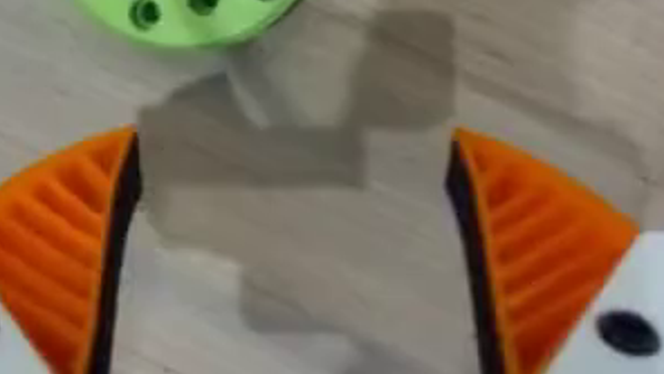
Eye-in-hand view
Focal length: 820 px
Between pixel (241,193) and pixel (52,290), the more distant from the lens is pixel (241,193).
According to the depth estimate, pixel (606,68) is 27.0 centimetres from the camera.
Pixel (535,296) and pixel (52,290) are 7.6 centimetres apart.
